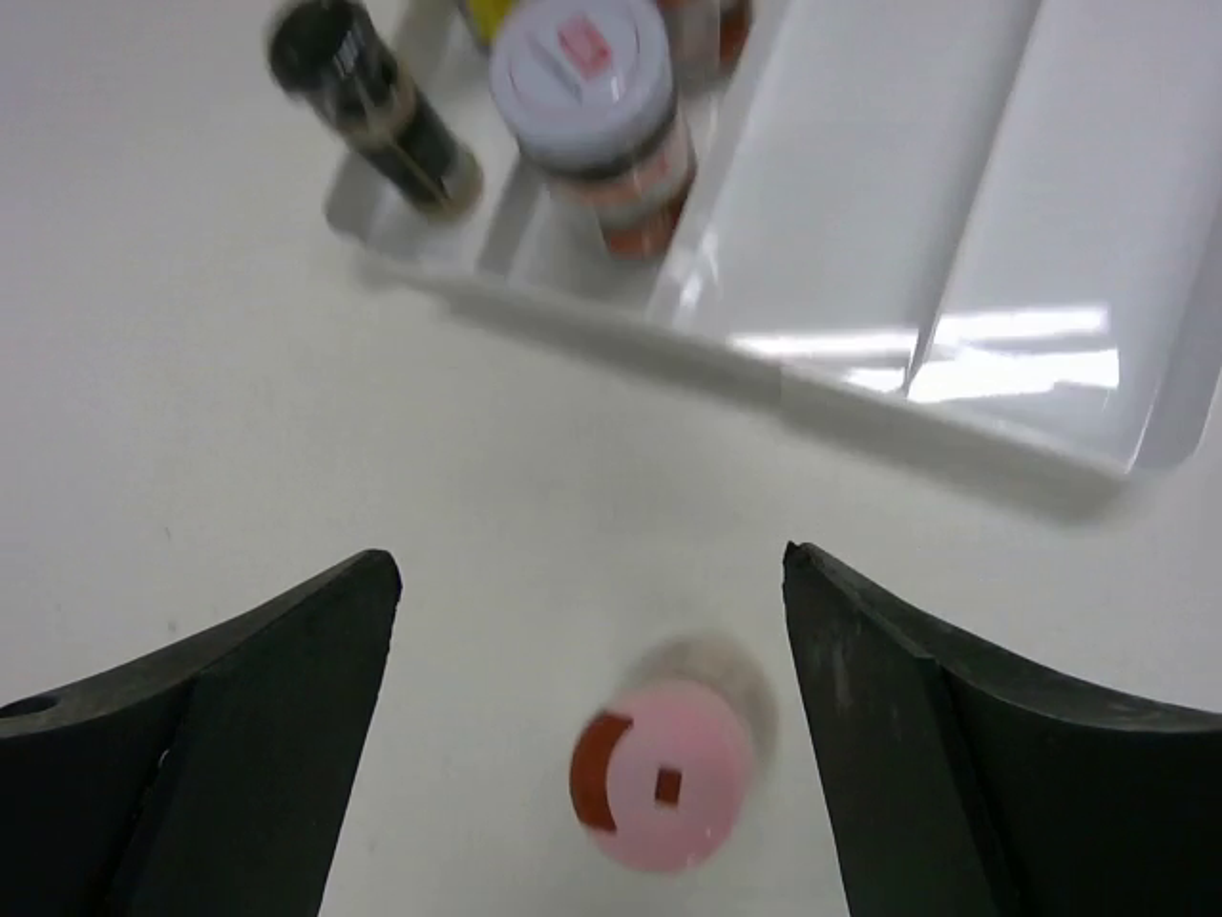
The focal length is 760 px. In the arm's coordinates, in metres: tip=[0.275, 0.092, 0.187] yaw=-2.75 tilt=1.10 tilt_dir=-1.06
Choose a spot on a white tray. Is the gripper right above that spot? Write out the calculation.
White tray: at (951, 224)
Going straight down, the gripper lands at: (700, 594)
Error right in the image ~ 0.111 m
Error up in the image ~ 0.148 m
Image right, in the arm's axes = (cos(yaw), sin(yaw)) = (cos(-2.75), sin(-2.75)) = (-0.924, -0.382)
Image up, in the arm's axes = (-sin(yaw), cos(yaw)) = (0.382, -0.924)
Move = error right * image right + error up * image up = 0.111 * (-0.924, -0.382) + 0.148 * (0.382, -0.924) = (-0.046, -0.179) m
New position = tip + move = (0.275, 0.092) + (-0.046, -0.179) = (0.229, -0.087) m
Length of the move = sqrt((-0.046)**2 + (-0.179)**2) = 0.185 m
Lined up (within 0.02 m)? 0.185 >= 0.02, so no
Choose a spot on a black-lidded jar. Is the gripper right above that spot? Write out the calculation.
Black-lidded jar: at (329, 56)
Going straight down, the gripper lands at: (700, 594)
Error right in the image ~ -0.108 m
Error up in the image ~ 0.182 m
Image right, in the arm's axes = (cos(yaw), sin(yaw)) = (cos(-2.75), sin(-2.75)) = (-0.924, -0.382)
Image up, in the arm's axes = (-sin(yaw), cos(yaw)) = (0.382, -0.924)
Move = error right * image right + error up * image up = -0.108 * (-0.924, -0.382) + 0.182 * (0.382, -0.924) = (0.169, -0.127) m
New position = tip + move = (0.275, 0.092) + (0.169, -0.127) = (0.444, -0.035) m
Length of the move = sqrt(0.169**2 + (-0.127)**2) = 0.211 m
Lined up (within 0.02 m)? 0.211 >= 0.02, so no
